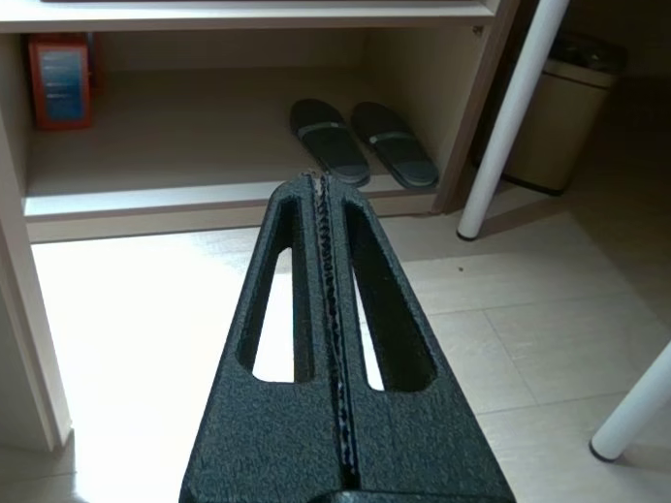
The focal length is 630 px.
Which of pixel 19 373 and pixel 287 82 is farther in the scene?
pixel 287 82

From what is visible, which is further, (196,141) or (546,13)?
(196,141)

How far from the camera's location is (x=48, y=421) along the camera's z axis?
776 millimetres

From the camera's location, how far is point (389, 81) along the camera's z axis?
1.408 metres

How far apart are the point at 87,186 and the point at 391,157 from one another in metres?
0.592

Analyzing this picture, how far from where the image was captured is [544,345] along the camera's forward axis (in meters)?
1.122

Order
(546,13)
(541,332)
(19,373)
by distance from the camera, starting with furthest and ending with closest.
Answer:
1. (541,332)
2. (546,13)
3. (19,373)

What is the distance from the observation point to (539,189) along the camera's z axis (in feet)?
4.690

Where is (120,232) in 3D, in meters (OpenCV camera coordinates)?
(-0.395, -0.035, 1.115)

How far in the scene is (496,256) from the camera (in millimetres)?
1255

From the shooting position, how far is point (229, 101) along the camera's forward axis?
1.344 m

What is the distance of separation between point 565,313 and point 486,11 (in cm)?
54.2

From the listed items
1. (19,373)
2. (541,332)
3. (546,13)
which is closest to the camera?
(19,373)

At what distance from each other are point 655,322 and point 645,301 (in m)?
0.046

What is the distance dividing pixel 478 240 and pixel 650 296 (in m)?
0.320

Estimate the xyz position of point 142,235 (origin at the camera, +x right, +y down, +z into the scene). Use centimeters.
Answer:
(-35.9, -3.0, 112.9)

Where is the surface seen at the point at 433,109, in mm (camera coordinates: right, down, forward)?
(187, -278, 1254)

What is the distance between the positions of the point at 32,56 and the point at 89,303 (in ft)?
1.568

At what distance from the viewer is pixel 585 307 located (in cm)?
119.7

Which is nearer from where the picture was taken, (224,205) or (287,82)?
(224,205)

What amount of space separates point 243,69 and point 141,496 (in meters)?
0.970

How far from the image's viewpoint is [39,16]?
2.683 ft

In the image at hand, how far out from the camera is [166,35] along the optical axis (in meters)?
1.345
